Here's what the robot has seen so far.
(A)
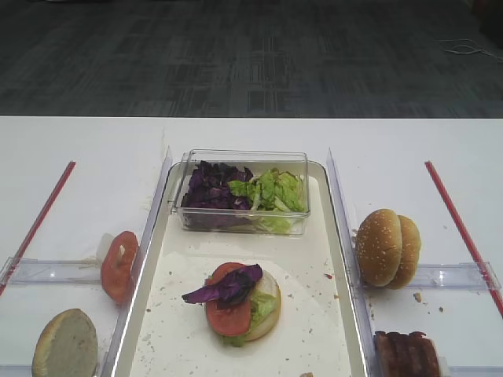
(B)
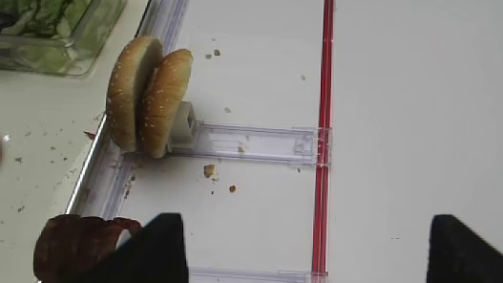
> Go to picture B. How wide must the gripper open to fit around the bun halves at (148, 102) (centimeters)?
Around 2.6 cm
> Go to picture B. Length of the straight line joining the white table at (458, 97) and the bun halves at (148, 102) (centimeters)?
Around 28.6 cm
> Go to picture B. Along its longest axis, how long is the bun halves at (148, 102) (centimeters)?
Around 8.1 cm
